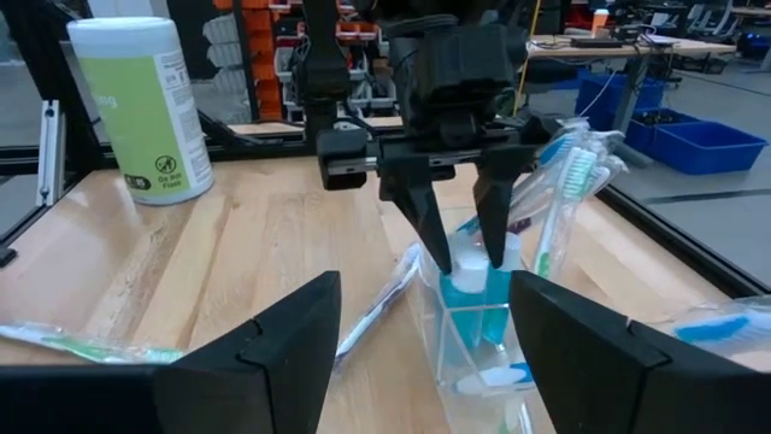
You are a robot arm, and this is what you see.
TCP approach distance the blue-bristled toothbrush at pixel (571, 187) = 128 mm.
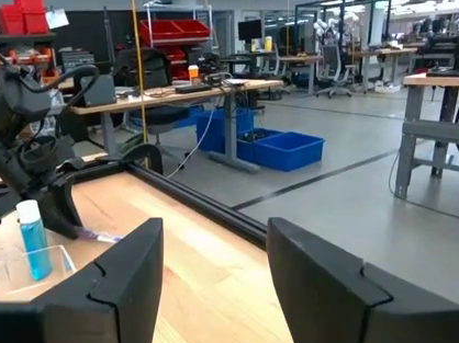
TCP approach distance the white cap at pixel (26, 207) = 270 mm.
